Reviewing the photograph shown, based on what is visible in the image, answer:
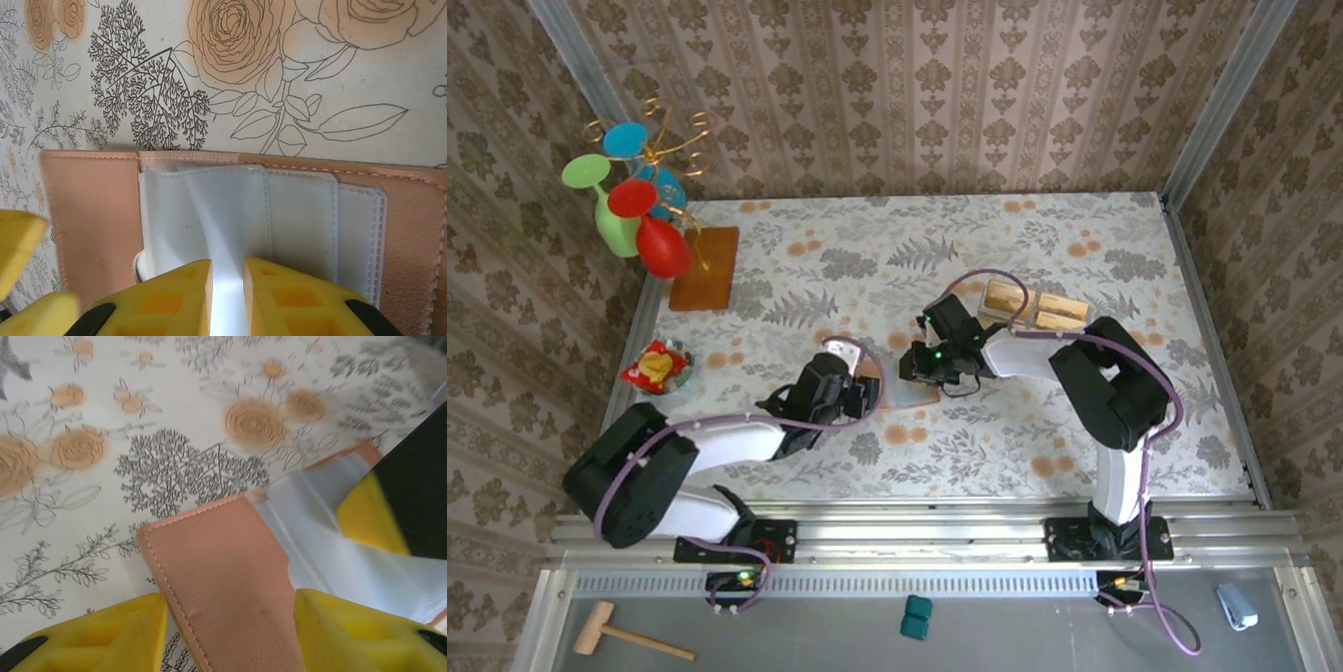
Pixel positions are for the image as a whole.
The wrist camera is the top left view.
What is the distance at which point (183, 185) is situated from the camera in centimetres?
10.6

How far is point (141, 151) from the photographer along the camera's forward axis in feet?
0.400

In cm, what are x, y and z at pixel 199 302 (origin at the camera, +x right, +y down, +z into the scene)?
(-0.6, 3.2, 6.4)

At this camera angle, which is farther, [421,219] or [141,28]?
[141,28]

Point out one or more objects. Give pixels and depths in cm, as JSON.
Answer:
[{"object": "counter", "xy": [363, 77], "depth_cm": 6.6}]

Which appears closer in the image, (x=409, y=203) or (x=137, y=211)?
(x=409, y=203)

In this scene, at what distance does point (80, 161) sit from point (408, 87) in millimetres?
134

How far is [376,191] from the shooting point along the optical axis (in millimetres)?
69

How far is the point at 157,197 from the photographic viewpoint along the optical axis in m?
0.115

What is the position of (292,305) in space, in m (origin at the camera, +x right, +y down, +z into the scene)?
(0.018, 0.036, 0.072)

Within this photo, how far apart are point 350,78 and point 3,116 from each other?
0.283 meters

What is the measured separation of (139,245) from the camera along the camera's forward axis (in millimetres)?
128

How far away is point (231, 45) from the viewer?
8.7 cm

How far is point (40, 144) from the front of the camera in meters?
0.198

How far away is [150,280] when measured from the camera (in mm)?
75

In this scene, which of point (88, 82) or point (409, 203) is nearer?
point (409, 203)

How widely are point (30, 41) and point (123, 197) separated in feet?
0.434

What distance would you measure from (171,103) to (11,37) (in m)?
0.172
